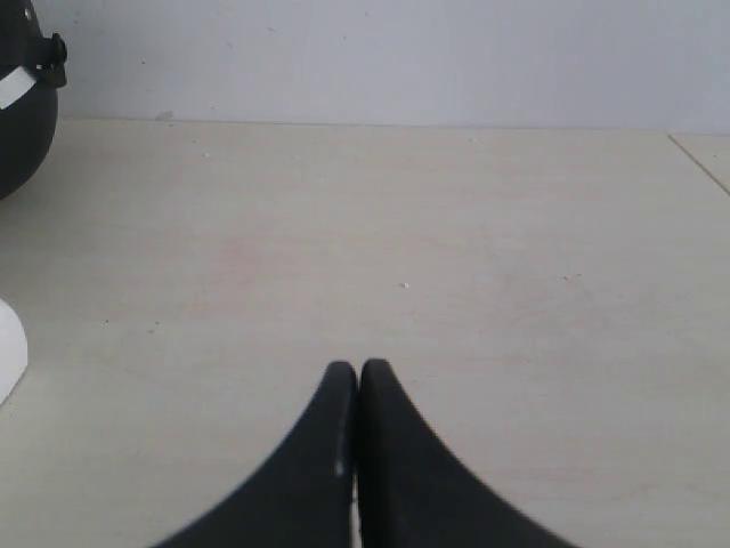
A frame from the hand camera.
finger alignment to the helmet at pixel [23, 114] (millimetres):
243 left, 20 up
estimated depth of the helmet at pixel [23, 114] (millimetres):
412
